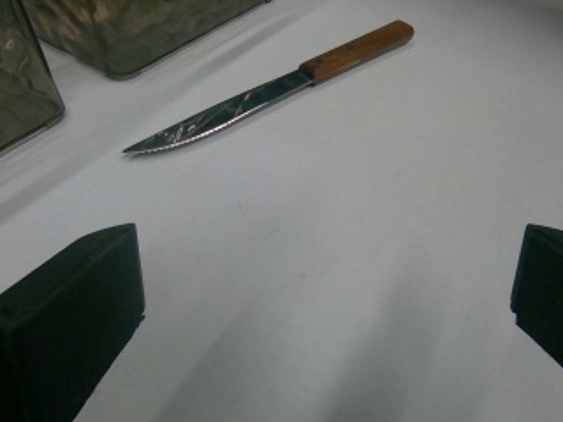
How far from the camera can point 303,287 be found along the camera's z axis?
0.466 feet

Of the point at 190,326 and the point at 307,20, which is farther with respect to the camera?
the point at 307,20

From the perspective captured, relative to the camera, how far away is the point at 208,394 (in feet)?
0.383

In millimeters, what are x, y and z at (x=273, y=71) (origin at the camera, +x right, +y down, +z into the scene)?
(-5, -83, 227)

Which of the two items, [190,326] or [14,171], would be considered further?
[14,171]

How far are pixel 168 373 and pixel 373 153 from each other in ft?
0.441

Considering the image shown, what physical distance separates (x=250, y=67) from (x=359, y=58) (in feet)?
0.220

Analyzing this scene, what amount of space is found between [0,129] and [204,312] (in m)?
0.118

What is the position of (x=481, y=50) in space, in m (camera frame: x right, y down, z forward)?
(0.144, -0.117, 0.271)

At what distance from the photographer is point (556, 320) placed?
69 millimetres

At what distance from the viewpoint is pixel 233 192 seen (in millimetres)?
167

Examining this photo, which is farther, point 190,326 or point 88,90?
point 88,90

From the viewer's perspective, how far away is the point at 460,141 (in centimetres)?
20.4

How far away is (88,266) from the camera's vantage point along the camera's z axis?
0.226 feet

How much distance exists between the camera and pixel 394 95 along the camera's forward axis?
8.82 inches

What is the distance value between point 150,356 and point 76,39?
17.0 centimetres

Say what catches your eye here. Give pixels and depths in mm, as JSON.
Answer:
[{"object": "knife", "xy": [271, 87], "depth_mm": 207}]

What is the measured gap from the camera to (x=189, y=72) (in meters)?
0.218
